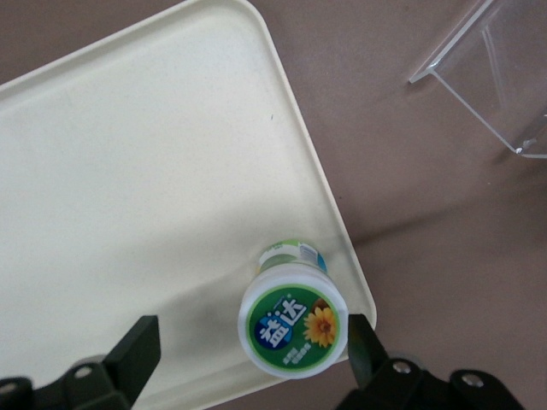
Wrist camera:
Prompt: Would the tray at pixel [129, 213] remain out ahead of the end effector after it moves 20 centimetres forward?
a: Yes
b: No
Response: b

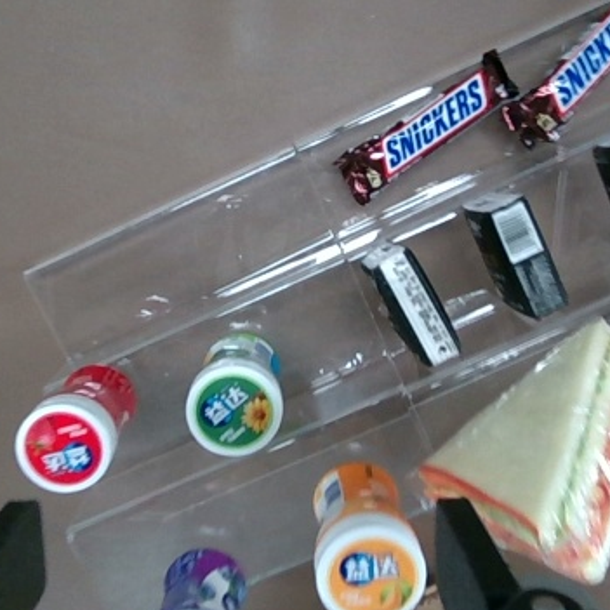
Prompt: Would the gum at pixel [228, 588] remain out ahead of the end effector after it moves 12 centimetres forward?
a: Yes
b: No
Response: a

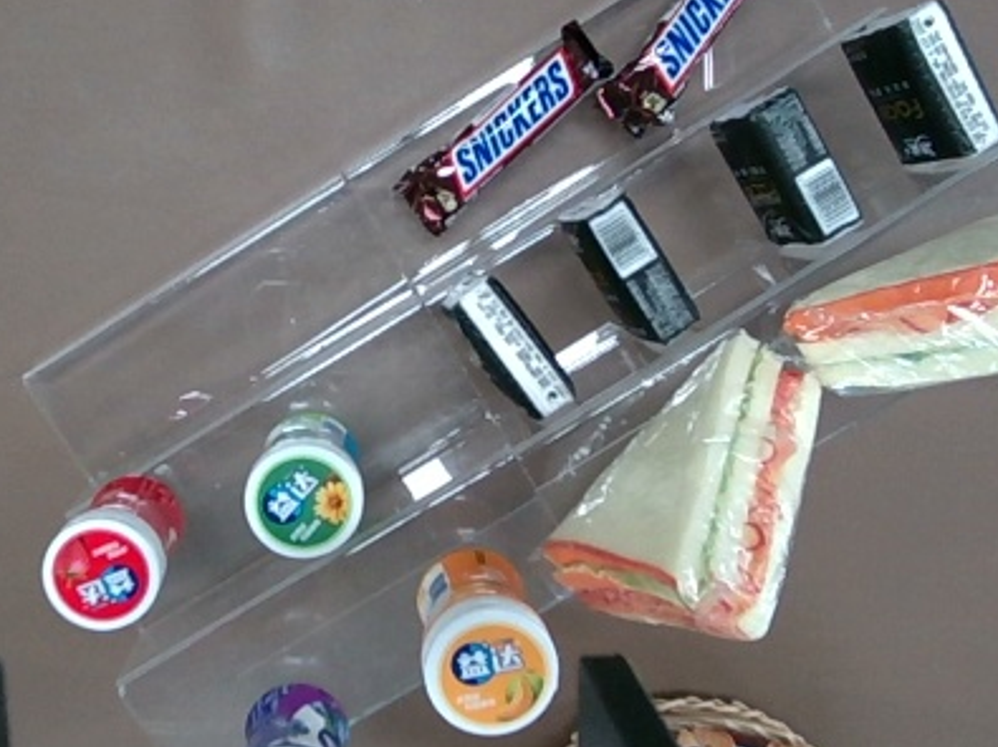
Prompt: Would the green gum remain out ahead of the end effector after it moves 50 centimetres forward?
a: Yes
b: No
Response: b

